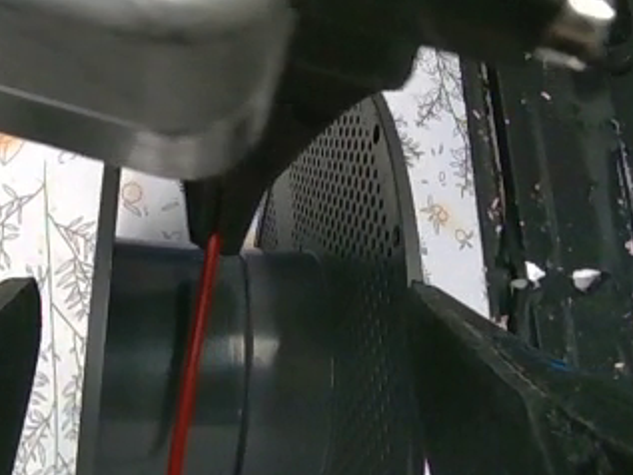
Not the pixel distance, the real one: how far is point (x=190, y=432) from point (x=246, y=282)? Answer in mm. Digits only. 43
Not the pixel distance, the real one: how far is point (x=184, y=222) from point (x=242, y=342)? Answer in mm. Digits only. 153
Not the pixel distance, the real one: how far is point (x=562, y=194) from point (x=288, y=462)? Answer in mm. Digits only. 254
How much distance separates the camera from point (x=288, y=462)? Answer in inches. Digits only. 8.3
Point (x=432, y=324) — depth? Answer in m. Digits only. 0.132
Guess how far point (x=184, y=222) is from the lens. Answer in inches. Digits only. 13.9
